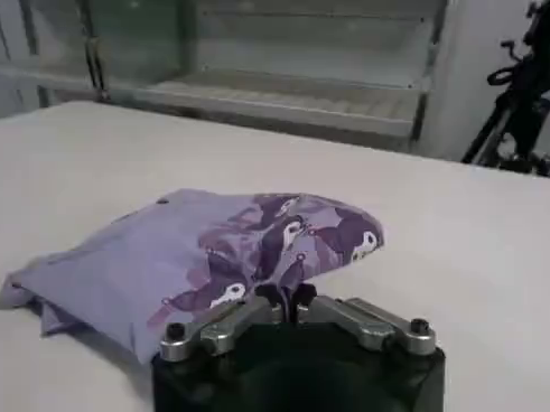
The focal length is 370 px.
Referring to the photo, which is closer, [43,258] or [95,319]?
[95,319]

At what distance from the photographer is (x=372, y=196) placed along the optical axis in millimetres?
460

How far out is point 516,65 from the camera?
35.52 inches

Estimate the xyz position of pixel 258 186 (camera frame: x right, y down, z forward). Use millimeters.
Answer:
(-22, -25, 484)

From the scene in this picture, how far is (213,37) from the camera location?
144.2 cm

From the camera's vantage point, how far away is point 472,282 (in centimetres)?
32.1

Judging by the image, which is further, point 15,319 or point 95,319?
point 15,319

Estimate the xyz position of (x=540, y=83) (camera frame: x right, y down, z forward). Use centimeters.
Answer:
(58.6, -27.0, 81.3)

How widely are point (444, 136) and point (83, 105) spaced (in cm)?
112.9

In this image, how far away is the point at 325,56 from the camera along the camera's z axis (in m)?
1.296

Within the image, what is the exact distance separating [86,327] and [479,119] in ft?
4.318

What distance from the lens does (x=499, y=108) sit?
918mm

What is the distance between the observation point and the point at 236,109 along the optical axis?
1.117 meters

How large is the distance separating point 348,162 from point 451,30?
861mm

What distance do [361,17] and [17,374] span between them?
1.273 m

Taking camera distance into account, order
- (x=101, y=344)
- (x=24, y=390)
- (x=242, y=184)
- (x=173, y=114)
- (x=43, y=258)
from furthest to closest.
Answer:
(x=173, y=114)
(x=242, y=184)
(x=43, y=258)
(x=101, y=344)
(x=24, y=390)

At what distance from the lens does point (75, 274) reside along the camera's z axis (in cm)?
26.9

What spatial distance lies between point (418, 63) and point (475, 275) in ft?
3.369

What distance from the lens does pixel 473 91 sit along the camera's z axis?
47.80 inches

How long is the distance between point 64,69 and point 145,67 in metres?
0.484

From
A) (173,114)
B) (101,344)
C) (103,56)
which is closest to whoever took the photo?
(101,344)

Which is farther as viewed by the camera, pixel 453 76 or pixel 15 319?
pixel 453 76

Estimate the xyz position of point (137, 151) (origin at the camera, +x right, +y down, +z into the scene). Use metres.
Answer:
(-0.218, -0.086, 0.589)
